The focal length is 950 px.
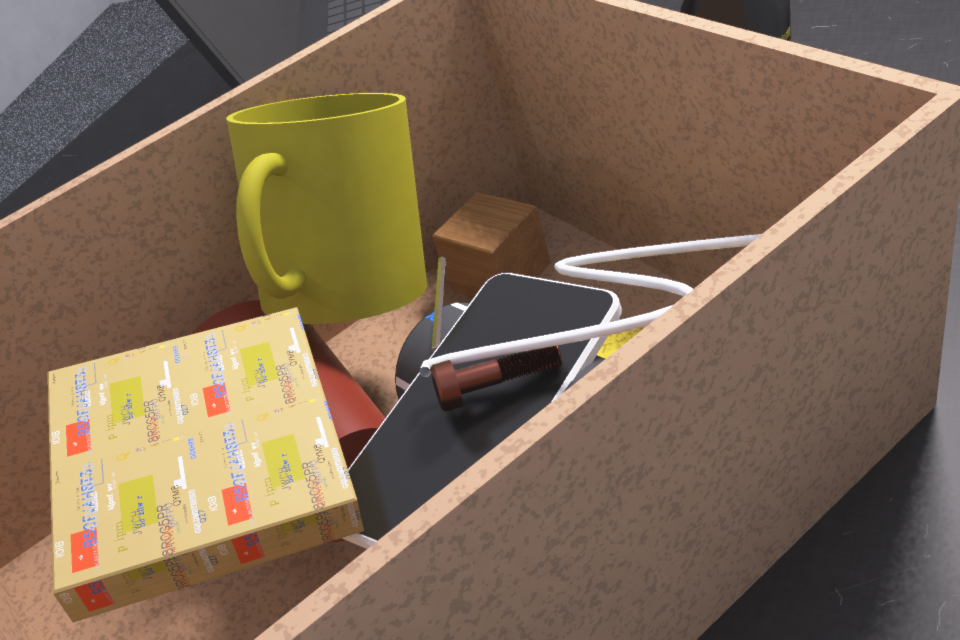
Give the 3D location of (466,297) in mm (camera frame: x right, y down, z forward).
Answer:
(-8, -14, 585)

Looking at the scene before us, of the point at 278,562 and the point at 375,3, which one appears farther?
the point at 375,3

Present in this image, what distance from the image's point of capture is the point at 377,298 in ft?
1.51

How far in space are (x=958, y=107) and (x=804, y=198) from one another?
9.4 centimetres

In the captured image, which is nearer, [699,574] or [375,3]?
[699,574]

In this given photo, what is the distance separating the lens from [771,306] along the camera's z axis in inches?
12.44

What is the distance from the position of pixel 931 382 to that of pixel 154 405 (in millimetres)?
338

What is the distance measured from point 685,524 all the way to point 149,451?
200 millimetres

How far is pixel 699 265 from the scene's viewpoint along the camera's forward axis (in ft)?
1.72

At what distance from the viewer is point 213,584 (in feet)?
1.55

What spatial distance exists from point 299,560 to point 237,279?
160 mm

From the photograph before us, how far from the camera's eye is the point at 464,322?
414 mm

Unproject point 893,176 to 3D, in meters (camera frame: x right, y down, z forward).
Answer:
(0.143, -0.050, 0.329)

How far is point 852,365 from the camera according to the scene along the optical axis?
0.37 metres

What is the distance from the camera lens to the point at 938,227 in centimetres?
36.8

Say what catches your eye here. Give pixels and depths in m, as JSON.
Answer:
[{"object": "cube", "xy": [491, 242], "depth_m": 0.543}, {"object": "mug", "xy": [329, 205], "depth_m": 0.438}]

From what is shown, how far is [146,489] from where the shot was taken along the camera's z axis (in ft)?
1.12

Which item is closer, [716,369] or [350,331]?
[716,369]
